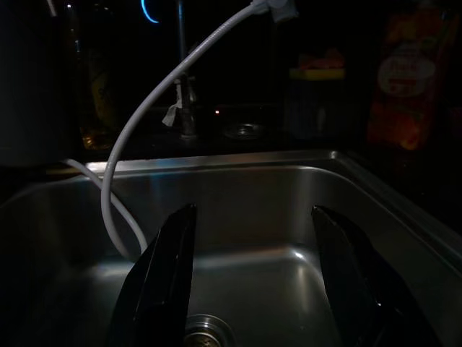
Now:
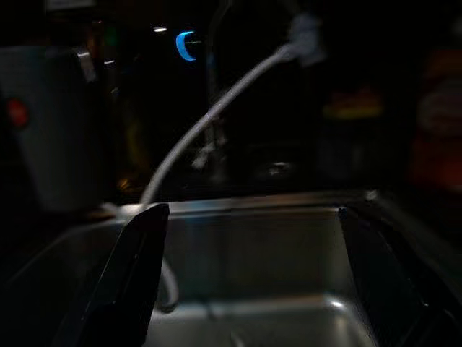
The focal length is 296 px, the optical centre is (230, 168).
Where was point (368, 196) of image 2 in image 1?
[330, 156]
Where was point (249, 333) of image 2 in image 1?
[217, 285]
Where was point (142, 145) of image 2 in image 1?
[108, 100]
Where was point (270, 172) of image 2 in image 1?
[238, 132]
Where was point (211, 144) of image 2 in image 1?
[179, 102]
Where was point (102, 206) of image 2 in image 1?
[65, 162]
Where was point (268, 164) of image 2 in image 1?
[236, 124]
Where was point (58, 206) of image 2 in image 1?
[17, 161]
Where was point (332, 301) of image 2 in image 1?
[294, 253]
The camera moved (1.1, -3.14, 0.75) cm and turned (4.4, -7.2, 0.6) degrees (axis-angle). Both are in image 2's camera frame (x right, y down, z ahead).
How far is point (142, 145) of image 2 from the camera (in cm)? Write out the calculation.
Same point in image 1: (108, 100)
Lens distortion: small
Corrected for the turn = (108, 100) rotated by (-4.4, 7.2, -0.6) degrees = (150, 127)
Disparity in y = 127 - 145 = -18 px
Pixels from centre = 127 - 168 = -41 px
Depth = (focal length * move down - pixels from centre * move ahead) / disparity = (296 * (-3.14) - (-41) * 0.75) / (-18) = (-929.44 - (-30.75)) / (-18) = -898.69 / (-18) = 49.9 cm
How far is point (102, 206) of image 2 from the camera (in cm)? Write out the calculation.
Same point in image 1: (65, 162)
Lens distortion: small
Corrected for the turn = (65, 162) rotated by (-4.4, 7.2, -0.6) degrees = (111, 186)
Disparity in y = 186 - 206 = -20 px
Pixels from centre = 186 - 168 = 18 px
Depth = (focal length * move down - pixels from centre * move ahead) / disparity = (296 * (-3.14) - 18 * 0.75) / (-20) = (-929.44 - 13.5) / (-20) = -942.94 / (-20) = 47.1 cm
